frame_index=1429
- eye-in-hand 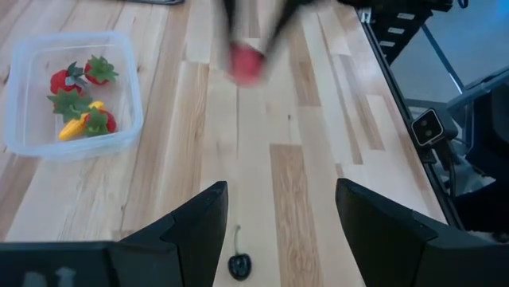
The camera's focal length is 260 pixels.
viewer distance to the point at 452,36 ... 257 centimeters.
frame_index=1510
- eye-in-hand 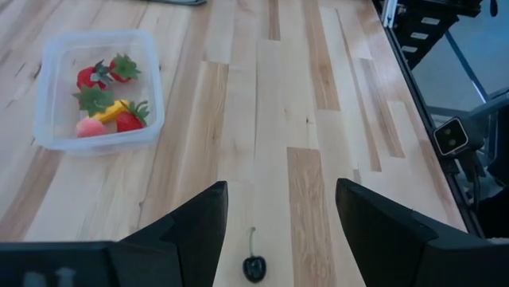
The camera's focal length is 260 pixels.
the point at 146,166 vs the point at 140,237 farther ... The point at 146,166.
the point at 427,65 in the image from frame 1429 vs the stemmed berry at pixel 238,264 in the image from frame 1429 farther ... The point at 427,65 in the image from frame 1429.
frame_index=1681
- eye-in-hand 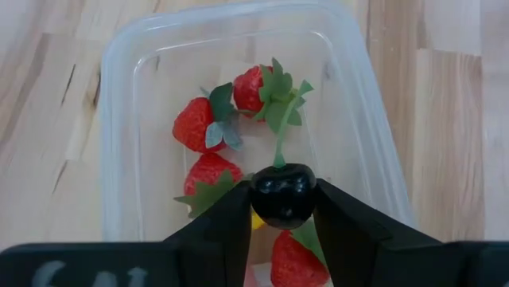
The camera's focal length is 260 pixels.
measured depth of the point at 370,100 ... 12 centimeters.
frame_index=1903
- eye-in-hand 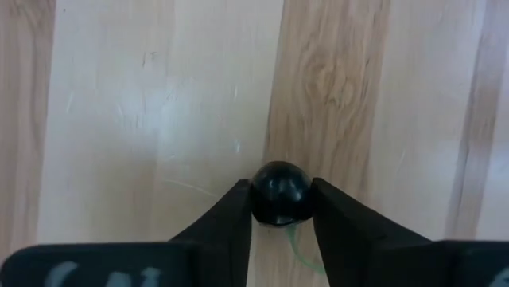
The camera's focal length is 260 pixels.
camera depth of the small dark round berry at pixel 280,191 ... 9 centimeters.
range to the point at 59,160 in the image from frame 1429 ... 29 centimeters.
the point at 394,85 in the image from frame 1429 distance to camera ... 48 centimeters.
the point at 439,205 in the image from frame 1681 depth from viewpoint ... 15 centimeters.
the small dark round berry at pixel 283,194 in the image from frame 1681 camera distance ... 9 centimeters.
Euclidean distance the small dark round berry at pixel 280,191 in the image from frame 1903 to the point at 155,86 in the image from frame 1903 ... 6 centimeters.
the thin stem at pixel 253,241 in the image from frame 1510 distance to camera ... 28 centimeters.
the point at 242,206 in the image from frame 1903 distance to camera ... 8 centimeters.
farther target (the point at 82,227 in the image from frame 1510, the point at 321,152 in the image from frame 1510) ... The point at 321,152 in the image from frame 1510.
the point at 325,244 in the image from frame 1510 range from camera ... 29 centimeters.
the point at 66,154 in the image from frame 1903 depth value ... 10 centimeters.
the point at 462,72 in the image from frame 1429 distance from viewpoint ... 226 centimeters.
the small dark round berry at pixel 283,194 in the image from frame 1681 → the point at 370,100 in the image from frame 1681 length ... 6 centimeters.
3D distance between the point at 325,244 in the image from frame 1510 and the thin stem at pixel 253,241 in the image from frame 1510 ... 8 centimeters.
